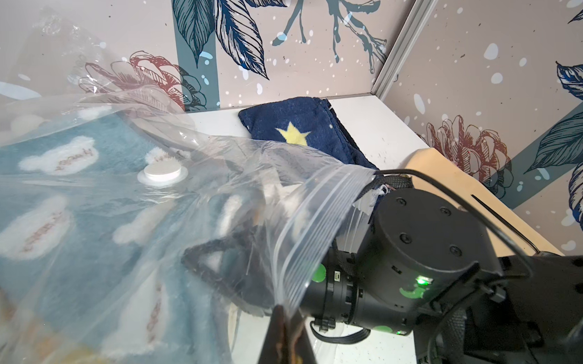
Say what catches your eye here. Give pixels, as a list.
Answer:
- blue cloud blanket (69,199)

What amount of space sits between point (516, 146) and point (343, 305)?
67.3 centimetres

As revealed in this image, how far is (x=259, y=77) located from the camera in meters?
0.626

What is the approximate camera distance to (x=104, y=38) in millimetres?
418

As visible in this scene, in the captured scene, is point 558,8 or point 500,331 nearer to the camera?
point 500,331

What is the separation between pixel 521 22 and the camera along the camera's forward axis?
53.2cm

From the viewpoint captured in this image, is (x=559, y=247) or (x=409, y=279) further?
(x=559, y=247)

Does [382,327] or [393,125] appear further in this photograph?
[393,125]

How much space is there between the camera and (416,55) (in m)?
0.740

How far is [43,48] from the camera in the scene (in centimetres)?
38.4

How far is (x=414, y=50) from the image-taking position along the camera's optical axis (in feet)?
2.424

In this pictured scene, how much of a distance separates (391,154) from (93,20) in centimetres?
67.9

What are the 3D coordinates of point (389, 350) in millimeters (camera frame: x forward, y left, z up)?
(337, -137, -222)

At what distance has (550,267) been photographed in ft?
0.534

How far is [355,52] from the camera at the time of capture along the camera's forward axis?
0.734 m

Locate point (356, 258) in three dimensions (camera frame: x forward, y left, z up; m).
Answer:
(0.188, -0.051, -0.056)

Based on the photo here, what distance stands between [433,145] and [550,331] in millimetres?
710

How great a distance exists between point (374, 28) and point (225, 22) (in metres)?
0.456
